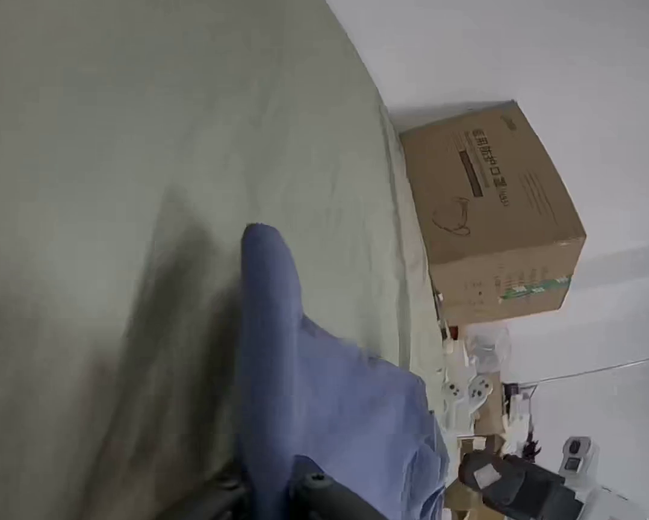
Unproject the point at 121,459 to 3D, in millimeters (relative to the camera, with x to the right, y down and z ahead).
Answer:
(-60, 58, 77)

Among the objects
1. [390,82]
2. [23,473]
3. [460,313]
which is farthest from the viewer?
[460,313]

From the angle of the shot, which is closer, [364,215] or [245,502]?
[245,502]

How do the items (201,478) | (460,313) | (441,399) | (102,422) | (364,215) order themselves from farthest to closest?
(460,313)
(441,399)
(364,215)
(201,478)
(102,422)

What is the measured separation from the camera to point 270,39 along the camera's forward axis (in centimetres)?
28.9

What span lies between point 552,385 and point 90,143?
339.5cm

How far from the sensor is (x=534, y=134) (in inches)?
40.51

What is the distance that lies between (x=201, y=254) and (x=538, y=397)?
3.308 meters

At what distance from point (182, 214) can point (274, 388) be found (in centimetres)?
8.0

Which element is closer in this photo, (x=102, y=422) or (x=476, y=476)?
(x=102, y=422)

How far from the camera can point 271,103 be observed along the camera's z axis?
0.245 m

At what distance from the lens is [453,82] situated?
1.085m

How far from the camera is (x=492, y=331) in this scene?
4.728 ft

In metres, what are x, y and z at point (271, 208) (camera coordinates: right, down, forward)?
(-0.031, -0.031, 0.202)

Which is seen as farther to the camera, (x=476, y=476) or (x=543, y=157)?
(x=543, y=157)

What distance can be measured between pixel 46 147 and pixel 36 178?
0.040 ft

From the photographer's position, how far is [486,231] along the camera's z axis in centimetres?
95.2

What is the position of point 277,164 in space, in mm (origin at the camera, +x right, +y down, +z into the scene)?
(-30, -65, 227)

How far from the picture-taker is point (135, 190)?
0.369 ft

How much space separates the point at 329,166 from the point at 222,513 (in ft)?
1.009

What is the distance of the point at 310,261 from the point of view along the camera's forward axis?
23.4cm

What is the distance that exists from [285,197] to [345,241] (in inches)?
4.14

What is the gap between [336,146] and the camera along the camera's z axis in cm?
37.4
